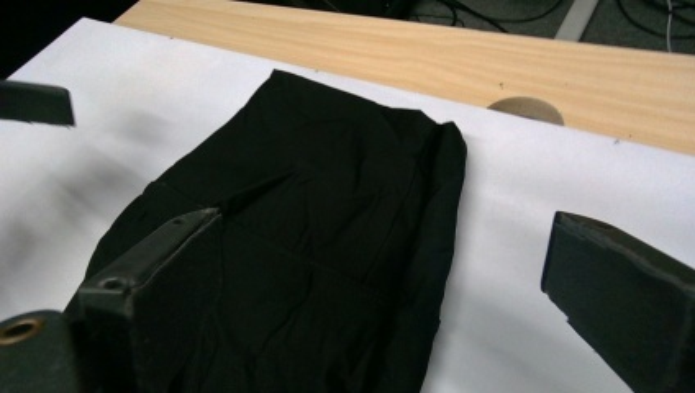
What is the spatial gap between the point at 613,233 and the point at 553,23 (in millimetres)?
1410

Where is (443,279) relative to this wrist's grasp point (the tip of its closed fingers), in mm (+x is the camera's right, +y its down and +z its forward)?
(33, 30, 44)

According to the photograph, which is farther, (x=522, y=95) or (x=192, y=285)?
(x=522, y=95)

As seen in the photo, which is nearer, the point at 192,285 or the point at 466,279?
the point at 192,285

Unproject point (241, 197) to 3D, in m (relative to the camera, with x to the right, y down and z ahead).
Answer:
(-0.059, 0.001, 0.200)

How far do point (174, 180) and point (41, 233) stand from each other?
0.411ft

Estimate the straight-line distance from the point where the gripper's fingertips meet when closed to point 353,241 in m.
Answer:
0.058

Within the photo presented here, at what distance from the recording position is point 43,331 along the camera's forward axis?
0.167 feet

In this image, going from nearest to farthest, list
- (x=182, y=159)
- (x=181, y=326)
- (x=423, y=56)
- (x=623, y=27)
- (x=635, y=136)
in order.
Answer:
(x=181, y=326), (x=635, y=136), (x=182, y=159), (x=423, y=56), (x=623, y=27)

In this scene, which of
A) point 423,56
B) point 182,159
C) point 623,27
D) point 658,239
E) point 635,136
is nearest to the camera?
point 658,239

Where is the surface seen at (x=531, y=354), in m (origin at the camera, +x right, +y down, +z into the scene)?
(0.072, 0.062, 0.138)

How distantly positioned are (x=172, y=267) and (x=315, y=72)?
240mm

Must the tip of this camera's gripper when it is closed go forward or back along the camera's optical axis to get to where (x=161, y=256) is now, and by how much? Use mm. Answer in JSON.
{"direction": "back", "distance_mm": 51}

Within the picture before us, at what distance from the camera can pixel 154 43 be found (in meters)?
0.378

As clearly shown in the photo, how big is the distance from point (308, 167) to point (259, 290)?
7.3 centimetres

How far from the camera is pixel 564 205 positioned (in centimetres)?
16.6

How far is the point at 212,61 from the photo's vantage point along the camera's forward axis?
1.067 feet

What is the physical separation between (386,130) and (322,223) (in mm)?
65

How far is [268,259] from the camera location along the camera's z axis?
18.0 centimetres

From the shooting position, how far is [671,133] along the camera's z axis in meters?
0.195

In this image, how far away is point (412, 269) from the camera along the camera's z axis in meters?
0.158

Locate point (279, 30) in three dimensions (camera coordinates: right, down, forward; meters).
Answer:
(-0.070, -0.171, 0.365)

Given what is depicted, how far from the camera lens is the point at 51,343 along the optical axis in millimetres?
49

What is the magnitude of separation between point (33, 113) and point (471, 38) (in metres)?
0.309

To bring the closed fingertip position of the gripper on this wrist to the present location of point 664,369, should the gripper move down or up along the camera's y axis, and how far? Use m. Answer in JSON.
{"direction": "down", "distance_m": 0.022}

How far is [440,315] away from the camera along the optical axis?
0.153 m

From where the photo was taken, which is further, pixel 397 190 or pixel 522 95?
pixel 522 95
